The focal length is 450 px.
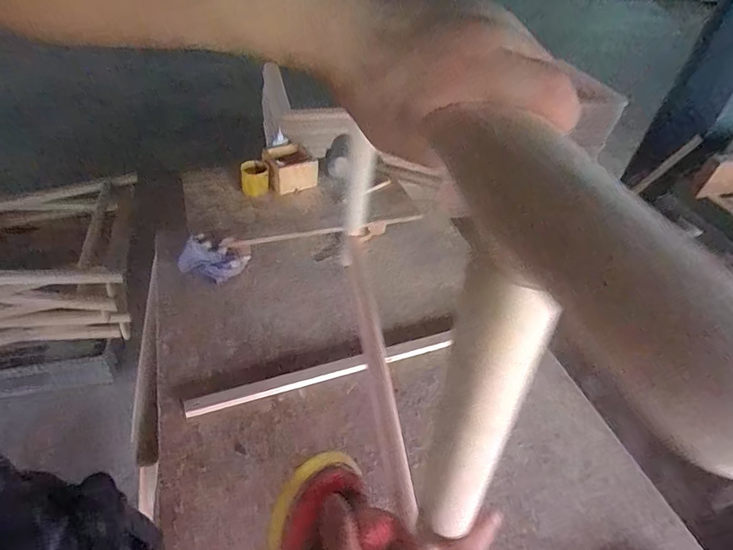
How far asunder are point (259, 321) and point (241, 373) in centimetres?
14.0

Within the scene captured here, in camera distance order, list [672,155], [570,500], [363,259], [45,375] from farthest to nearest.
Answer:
[672,155] > [45,375] > [363,259] > [570,500]

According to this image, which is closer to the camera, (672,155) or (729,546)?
(729,546)

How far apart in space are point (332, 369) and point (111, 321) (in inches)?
35.09

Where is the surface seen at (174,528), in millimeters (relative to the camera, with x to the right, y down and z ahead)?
(-282, 370, 636)

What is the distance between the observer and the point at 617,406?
1.535 m

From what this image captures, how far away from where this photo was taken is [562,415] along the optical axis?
0.856 meters

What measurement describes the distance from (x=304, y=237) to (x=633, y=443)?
1.240 m

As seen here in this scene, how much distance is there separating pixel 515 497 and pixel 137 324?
1193mm

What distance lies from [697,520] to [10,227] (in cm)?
238.5

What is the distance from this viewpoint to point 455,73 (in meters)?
0.228

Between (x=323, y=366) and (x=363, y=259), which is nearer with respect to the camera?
(x=323, y=366)

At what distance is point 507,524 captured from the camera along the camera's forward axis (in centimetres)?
71.6

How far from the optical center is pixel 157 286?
0.962m

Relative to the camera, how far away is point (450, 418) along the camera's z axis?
11.51 inches

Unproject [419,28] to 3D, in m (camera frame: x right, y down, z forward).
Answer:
(0.026, -0.124, 0.229)

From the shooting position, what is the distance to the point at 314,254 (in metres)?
1.102

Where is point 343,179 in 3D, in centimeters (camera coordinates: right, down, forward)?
(-6.9, -26.2, 123.0)

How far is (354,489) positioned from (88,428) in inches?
55.53

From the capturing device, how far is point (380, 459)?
2.535ft

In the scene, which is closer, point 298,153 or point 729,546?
point 298,153

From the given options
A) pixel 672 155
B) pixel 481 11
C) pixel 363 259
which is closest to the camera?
pixel 481 11

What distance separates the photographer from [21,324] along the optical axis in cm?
127.2
